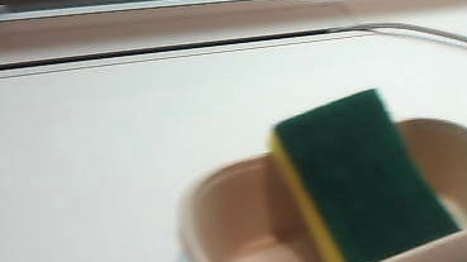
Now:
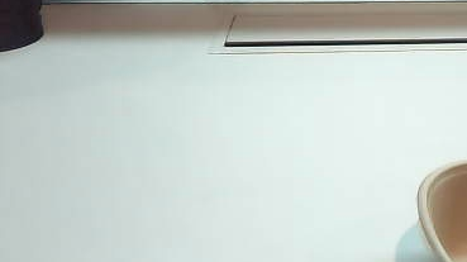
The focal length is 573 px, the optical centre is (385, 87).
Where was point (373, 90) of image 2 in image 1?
[158, 101]
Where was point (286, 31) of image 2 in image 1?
[57, 48]
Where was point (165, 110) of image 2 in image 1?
out of view
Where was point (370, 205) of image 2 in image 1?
[147, 223]
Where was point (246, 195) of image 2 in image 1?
out of view
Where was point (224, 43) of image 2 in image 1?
out of view
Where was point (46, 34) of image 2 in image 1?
out of view
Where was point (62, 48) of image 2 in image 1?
out of view
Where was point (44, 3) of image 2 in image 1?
out of view
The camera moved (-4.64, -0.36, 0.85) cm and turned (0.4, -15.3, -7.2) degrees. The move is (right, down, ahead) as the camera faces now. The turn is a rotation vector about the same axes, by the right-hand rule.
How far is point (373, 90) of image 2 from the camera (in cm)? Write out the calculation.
Same point in image 1: (158, 101)
Lens distortion: small
Without the rotation = (158, 101) rotated by (-0.4, 15.3, 7.2) degrees = (321, 87)
Parallax in x = 321 - 373 = -52 px
Pixels from centre = 321 - 385 = -64 px
Depth = (focal length * move right - pixels from centre * move ahead) / parallax = (573 * (-4.64) - (-64) * 0.85) / (-52) = (-2658.72 - (-54.4)) / (-52) = -2604.32 / (-52) = 50.1 cm
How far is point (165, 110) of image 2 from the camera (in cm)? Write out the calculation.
Same point in image 1: out of view, so can't triangulate
Depth ~ 46.8 cm
